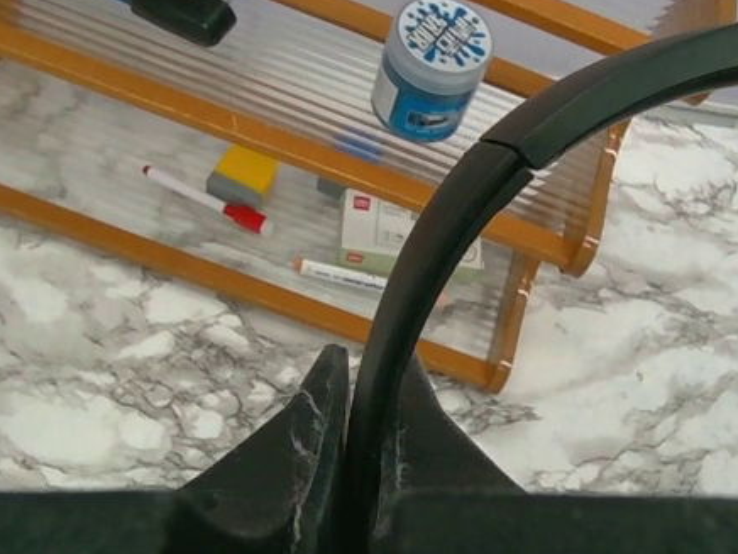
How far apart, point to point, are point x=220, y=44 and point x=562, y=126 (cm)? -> 44.0 centimeters.
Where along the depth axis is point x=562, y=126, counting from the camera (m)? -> 0.095 meters.
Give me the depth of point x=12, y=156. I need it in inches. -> 23.4 inches.
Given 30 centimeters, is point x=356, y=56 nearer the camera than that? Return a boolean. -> False
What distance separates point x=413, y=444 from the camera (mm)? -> 91 millimeters.
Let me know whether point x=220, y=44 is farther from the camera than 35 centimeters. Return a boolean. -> True
